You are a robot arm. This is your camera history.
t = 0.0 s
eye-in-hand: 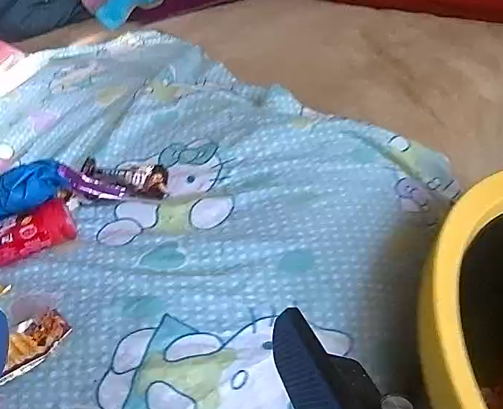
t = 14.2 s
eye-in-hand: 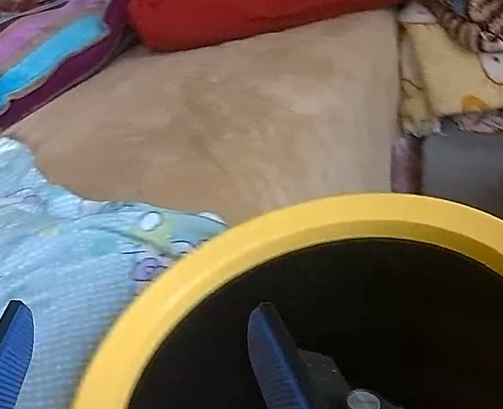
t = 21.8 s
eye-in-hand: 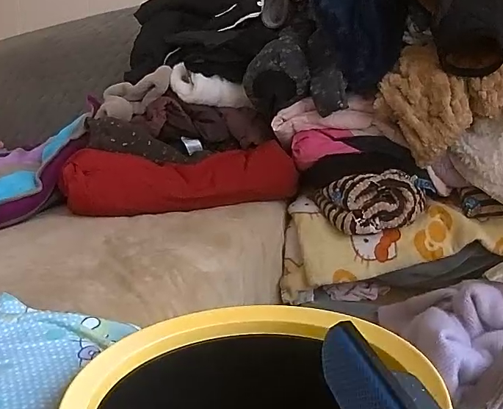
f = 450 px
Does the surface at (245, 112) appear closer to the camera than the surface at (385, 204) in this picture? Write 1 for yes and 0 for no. 0
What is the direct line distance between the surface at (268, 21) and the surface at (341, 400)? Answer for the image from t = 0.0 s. 68.8 cm
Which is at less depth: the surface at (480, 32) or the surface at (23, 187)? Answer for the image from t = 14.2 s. The surface at (23, 187)
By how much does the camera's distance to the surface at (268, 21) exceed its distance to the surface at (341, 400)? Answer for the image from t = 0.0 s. 60.4 cm
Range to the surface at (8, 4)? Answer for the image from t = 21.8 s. 182.6 cm
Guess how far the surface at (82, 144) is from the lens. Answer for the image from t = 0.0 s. 38.7 cm
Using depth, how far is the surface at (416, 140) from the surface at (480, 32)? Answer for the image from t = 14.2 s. 22.2 cm
